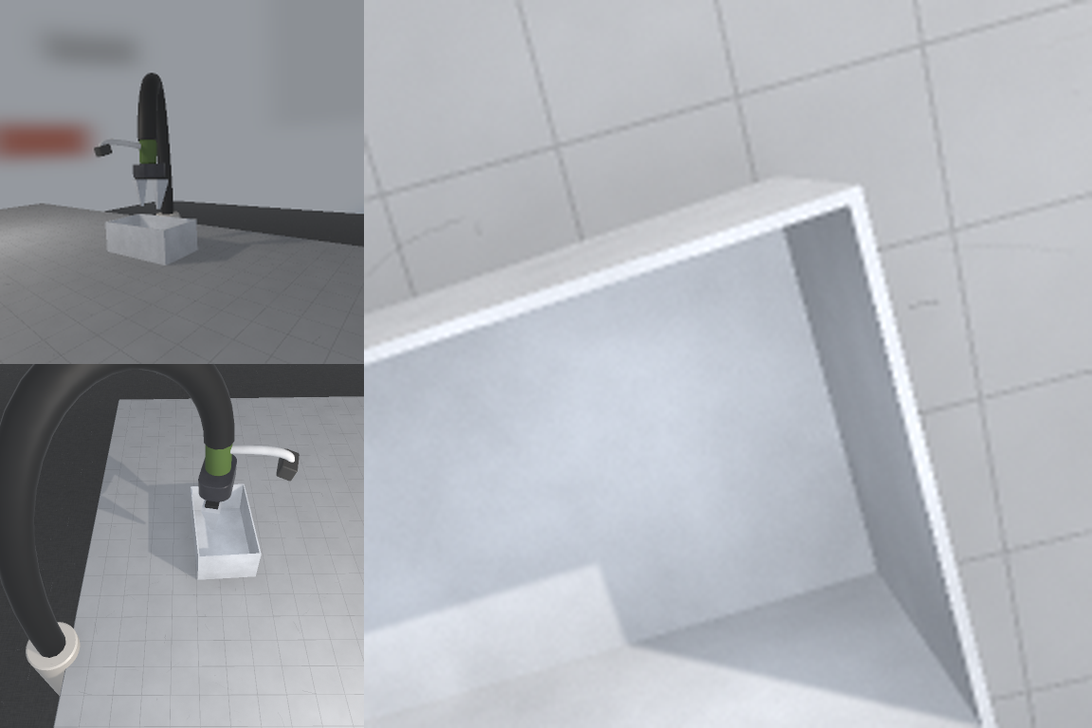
- If I drew a straight line from the bin at pixel (488, 559) to the spot at pixel (585, 74), how long would it be? (in inches) Leave out the unit.
= 5.3
- If I drew a straight line from the spot at pixel (516, 665) to the spot at pixel (480, 258), how long would it be? (in inches) Leave out the unit.
= 4.8
- If I drew a straight line from the spot at pixel (1012, 148) to the spot at pixel (776, 282), how long would it be? (in inches) Leave out the unit.
= 2.7
- If I drew a straight line from the spot at pixel (984, 453) to the spot at pixel (512, 457), how long would it be? (in inches) Leave out the unit.
= 5.2
